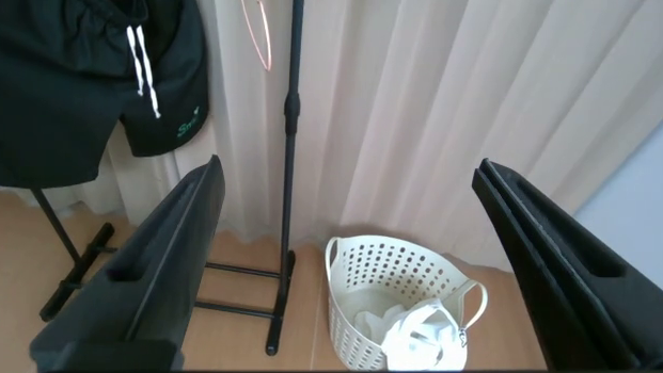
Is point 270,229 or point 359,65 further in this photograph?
point 270,229

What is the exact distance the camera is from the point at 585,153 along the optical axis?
3.493ft

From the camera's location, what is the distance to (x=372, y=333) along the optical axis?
1204mm

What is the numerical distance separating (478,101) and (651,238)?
2.012 feet

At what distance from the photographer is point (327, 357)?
1175 millimetres

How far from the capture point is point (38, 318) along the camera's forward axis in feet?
3.697

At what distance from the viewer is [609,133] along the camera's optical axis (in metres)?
1.006

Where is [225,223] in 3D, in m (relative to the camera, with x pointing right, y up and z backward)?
(-0.453, -0.159, -1.454)

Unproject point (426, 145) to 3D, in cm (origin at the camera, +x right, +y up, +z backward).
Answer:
(30.0, 12.9, -108.7)

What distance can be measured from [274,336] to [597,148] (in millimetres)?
1203

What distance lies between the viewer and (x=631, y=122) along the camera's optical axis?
97.2cm

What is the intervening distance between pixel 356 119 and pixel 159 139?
557 mm

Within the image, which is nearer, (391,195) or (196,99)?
(196,99)

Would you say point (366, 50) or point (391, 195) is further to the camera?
point (391, 195)

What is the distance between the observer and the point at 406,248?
118.7 centimetres

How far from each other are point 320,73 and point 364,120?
0.192 meters

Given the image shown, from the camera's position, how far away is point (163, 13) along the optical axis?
2.325 feet

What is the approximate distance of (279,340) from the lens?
1.170 metres

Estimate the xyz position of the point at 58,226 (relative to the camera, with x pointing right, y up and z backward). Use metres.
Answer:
(-0.918, -0.134, -1.114)

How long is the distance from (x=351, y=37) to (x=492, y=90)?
413 mm

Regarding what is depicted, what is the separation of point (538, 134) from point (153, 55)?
1.068 m
